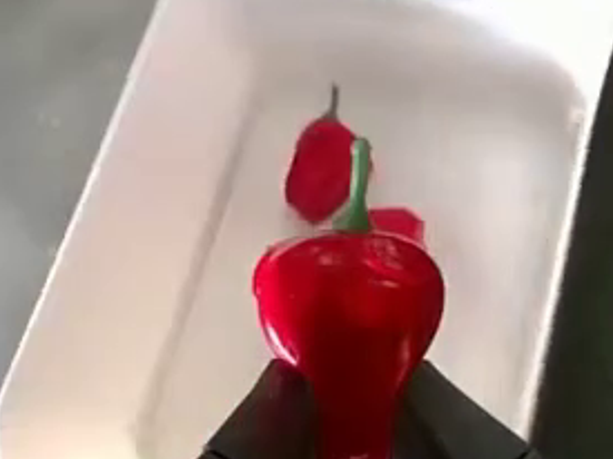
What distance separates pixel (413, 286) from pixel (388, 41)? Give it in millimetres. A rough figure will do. roughly 182 mm
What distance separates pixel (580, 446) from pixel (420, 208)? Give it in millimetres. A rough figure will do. roughly 98 mm
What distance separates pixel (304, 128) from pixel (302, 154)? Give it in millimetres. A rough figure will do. roughly 31 mm
